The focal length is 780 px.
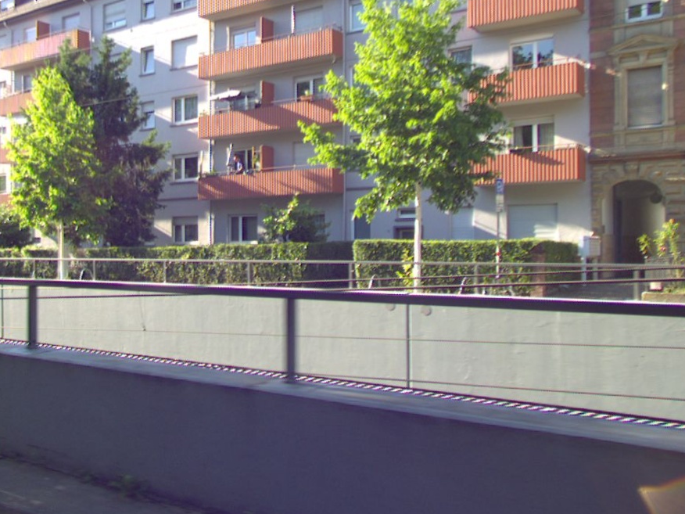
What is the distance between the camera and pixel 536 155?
29.2 metres

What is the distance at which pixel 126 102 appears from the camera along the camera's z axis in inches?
1376

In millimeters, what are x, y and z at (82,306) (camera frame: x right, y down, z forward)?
(-5360, 1005, 15536)

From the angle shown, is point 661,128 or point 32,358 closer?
point 32,358

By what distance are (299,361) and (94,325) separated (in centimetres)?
493

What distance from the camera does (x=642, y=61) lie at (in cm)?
2852

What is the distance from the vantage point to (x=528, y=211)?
30546 millimetres

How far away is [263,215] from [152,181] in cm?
613

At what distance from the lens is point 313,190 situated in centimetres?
3357

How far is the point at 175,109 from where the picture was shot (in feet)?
128

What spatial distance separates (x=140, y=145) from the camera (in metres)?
39.8

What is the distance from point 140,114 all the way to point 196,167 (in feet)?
14.0

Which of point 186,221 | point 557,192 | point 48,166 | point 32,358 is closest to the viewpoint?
point 32,358

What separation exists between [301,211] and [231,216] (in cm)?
889

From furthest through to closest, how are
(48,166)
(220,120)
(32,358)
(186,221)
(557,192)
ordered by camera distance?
(186,221) > (220,120) > (557,192) > (48,166) > (32,358)

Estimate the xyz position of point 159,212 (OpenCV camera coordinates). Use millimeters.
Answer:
(-9429, -2233, 39275)

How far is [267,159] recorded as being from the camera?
116ft

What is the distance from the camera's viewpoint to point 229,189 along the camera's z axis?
35.8m

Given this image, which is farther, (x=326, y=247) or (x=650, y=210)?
(x=650, y=210)

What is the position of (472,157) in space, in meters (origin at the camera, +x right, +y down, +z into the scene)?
(3.08, -2.39, 20.24)

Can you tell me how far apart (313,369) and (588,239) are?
17.1m

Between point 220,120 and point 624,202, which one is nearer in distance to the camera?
point 624,202

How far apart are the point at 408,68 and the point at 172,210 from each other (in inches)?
834
